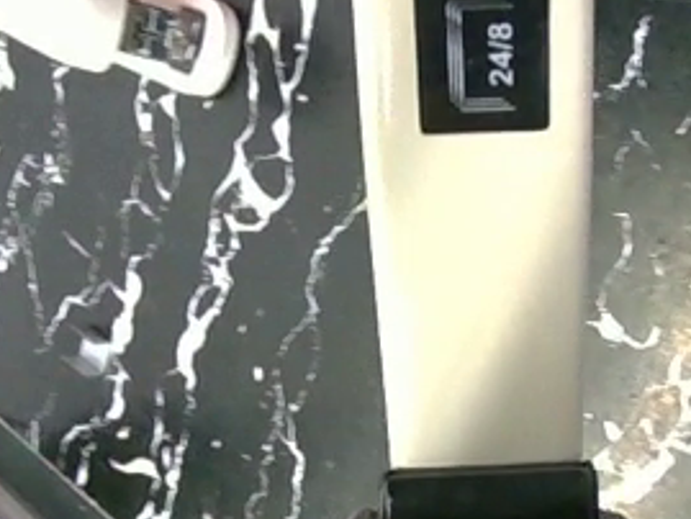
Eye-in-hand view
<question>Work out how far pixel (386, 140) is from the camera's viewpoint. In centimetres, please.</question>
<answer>It's roughly 11.5 cm from the lens.</answer>
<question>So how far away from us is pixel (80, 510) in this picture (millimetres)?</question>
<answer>Roughly 375 mm.</answer>
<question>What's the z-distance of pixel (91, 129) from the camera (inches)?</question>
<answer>Estimated at 14.7 in.</answer>
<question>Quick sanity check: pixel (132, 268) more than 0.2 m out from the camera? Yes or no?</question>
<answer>yes</answer>
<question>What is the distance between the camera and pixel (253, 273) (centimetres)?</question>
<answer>32.1 cm from the camera.</answer>
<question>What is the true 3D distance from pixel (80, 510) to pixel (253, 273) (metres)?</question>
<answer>Around 0.123 m, point to point.</answer>
